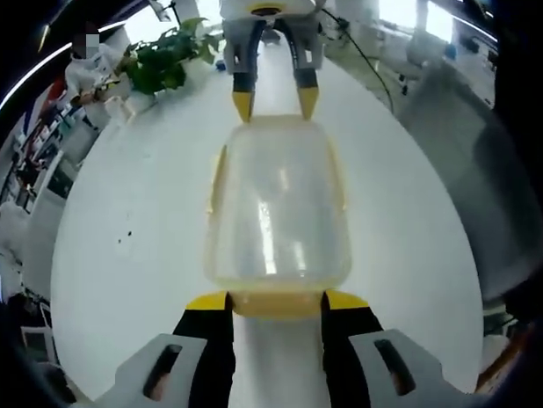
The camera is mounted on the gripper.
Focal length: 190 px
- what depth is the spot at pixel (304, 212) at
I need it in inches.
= 8.3
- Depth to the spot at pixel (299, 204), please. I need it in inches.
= 8.5
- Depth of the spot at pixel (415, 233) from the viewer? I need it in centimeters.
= 20.5
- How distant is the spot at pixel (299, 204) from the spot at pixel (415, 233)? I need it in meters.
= 0.177
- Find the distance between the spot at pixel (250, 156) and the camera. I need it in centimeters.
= 24.6
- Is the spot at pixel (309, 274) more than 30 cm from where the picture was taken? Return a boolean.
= False
